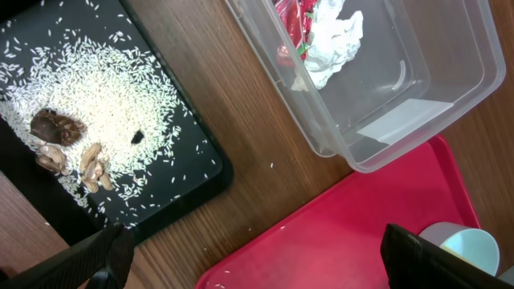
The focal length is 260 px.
Ignoring sideways offset, the black tray at x=75, y=223 is ahead of the fingertips along the gripper's pointing direction by 154 millimeters.
In the left-right direction, the black tray at x=75, y=223 is displaced from the claw by 207 millimeters to the left.
